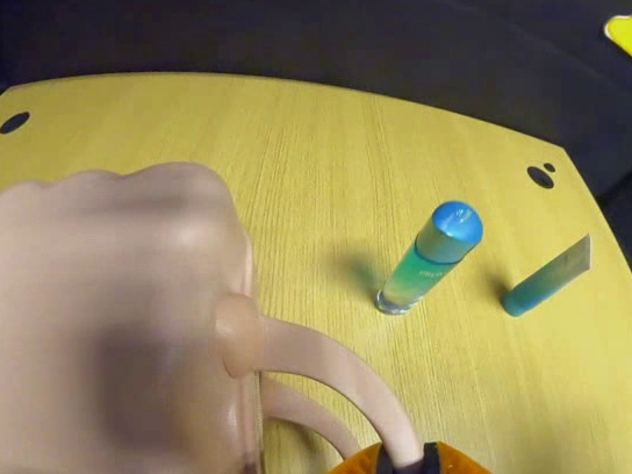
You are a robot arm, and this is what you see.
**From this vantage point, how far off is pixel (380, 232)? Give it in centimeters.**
39.1 centimeters

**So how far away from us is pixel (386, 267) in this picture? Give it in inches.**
14.4 inches

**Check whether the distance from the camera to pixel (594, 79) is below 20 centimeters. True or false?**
false

